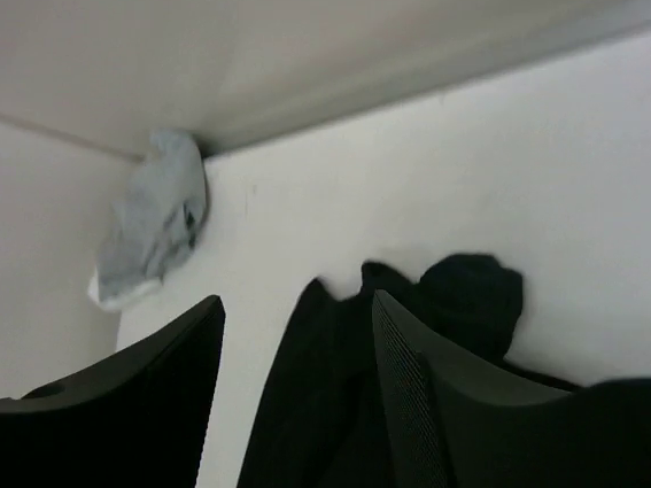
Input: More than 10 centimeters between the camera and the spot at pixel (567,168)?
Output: yes
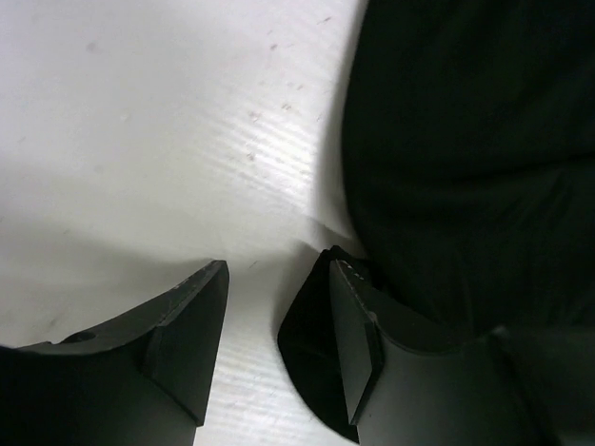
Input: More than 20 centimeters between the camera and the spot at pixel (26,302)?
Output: no
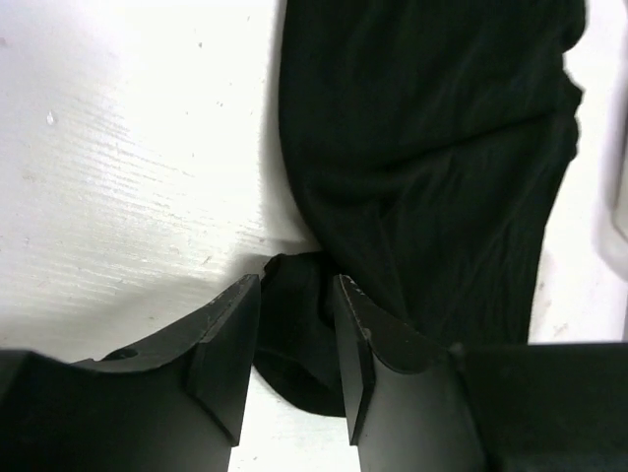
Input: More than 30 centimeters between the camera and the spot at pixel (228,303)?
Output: no
